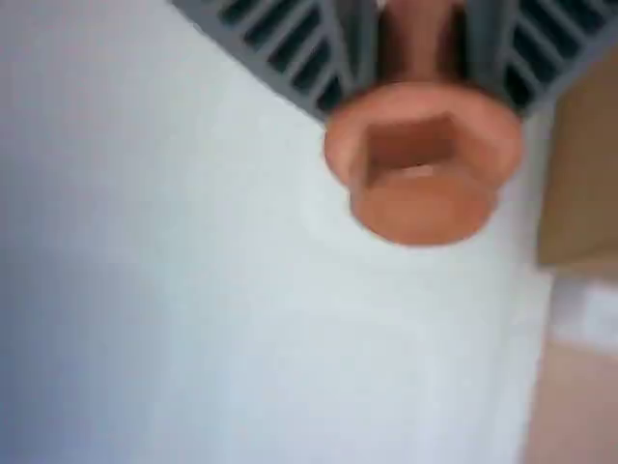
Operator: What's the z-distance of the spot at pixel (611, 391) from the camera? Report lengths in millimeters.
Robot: 197
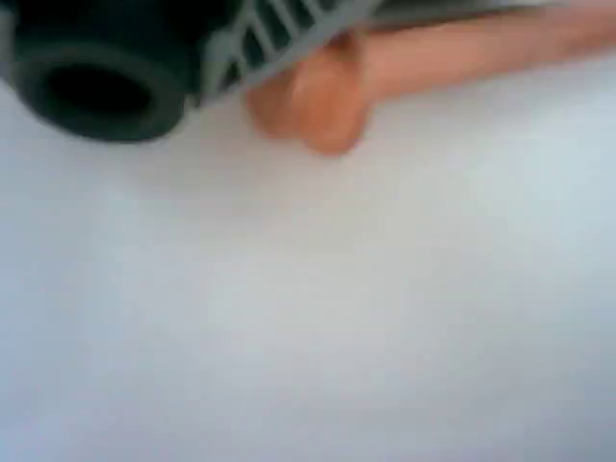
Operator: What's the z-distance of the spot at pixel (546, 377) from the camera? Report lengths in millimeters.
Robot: 156
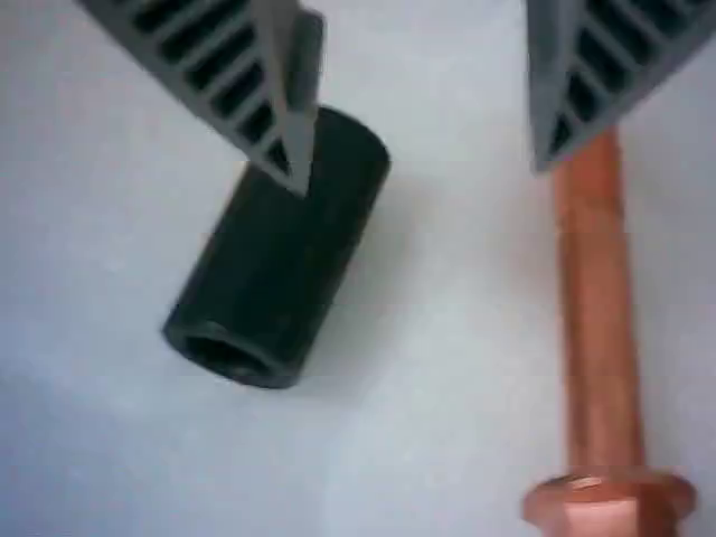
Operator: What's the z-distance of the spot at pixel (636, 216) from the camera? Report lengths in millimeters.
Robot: 142
